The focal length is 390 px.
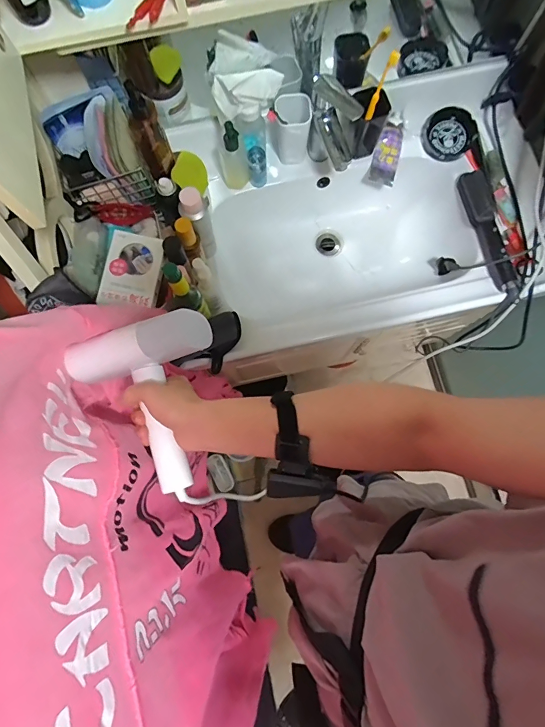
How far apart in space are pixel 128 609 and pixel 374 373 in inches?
53.62

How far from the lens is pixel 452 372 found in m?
1.503

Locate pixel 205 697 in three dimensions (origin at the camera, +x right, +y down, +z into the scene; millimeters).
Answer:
(-91, 455, 535)

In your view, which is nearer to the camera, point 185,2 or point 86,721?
point 86,721

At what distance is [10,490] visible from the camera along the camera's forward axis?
302 mm

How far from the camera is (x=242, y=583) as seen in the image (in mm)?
838

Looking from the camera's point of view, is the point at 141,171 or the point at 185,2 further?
the point at 141,171

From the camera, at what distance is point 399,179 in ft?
2.869

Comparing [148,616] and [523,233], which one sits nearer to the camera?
[148,616]

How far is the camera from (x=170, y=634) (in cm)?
52.8

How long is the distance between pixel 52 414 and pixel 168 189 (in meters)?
0.426

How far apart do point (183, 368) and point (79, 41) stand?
48.3cm

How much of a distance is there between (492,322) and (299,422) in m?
0.587

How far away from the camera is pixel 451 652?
274 mm

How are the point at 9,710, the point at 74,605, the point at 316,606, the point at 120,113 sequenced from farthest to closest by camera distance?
the point at 120,113 → the point at 316,606 → the point at 74,605 → the point at 9,710

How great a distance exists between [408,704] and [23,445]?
1.152 feet

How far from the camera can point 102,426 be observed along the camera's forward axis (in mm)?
498

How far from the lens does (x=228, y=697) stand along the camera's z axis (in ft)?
1.954

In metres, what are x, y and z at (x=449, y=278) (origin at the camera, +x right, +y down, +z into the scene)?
(0.382, -0.183, 0.844)

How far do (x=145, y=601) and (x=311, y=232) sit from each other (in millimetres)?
843

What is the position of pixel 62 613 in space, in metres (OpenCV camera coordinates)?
(-0.174, 0.207, 0.325)

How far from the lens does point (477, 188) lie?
83.0 cm

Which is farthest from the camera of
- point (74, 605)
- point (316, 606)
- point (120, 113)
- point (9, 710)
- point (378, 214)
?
point (378, 214)
